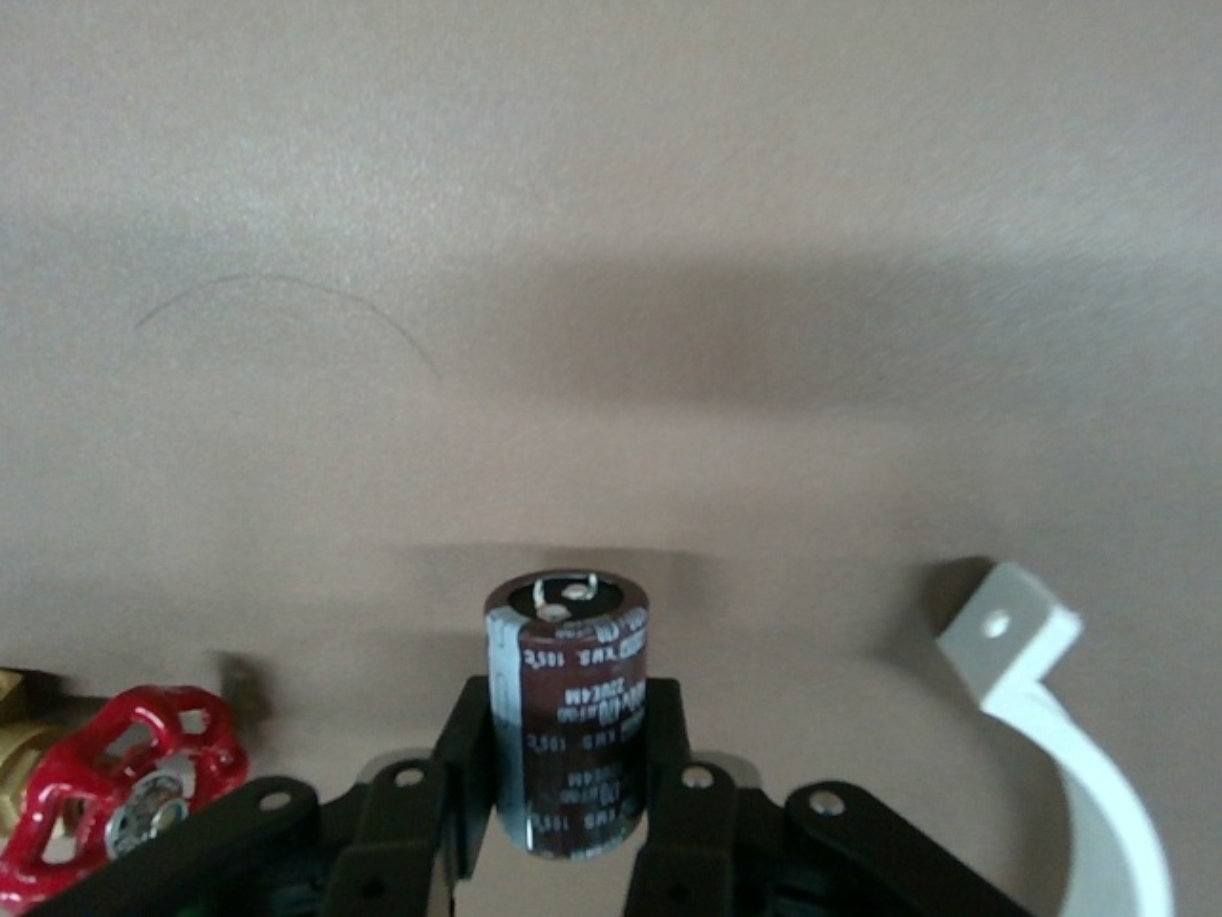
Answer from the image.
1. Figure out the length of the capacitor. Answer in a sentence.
The actual length of the capacitor is close to 2 inches.
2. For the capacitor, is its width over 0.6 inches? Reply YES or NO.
YES
